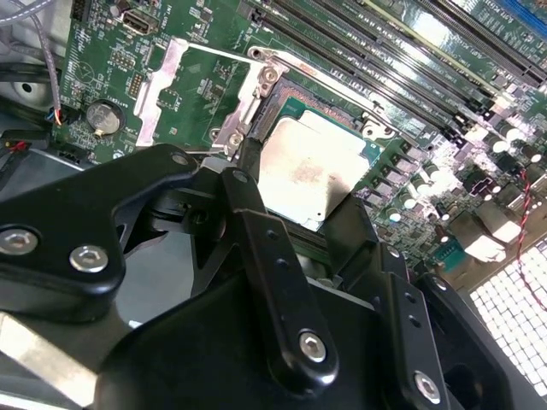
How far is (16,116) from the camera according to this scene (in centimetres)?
22.8

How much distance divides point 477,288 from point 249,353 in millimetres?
239

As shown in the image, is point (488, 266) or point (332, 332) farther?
point (488, 266)

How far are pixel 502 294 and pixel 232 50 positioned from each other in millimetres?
233

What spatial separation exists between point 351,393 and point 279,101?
0.17 m

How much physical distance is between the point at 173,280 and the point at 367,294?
0.433ft

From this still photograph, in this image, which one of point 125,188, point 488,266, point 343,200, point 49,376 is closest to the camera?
point 49,376

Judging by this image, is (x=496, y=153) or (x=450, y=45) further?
(x=496, y=153)

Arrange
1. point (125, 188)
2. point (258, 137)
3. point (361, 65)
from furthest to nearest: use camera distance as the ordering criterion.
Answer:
point (258, 137)
point (361, 65)
point (125, 188)

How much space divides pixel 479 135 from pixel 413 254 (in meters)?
0.12

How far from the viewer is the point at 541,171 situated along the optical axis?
0.709 ft

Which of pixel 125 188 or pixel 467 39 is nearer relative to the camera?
pixel 125 188

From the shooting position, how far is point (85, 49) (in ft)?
0.62

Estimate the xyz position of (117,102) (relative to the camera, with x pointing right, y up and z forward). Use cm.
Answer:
(-9.6, 6.3, 20.8)

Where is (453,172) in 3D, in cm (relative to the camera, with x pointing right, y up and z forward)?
(12.4, 2.1, 23.0)

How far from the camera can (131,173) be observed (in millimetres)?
91

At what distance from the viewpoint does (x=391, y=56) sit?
0.19m

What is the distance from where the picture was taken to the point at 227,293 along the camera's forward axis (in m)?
0.07

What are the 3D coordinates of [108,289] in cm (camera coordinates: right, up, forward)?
(-3.0, -1.6, 6.1)

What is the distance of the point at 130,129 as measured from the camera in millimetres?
218

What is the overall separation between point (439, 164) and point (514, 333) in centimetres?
11.5

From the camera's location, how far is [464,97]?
7.73 inches

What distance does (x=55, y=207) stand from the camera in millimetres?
70
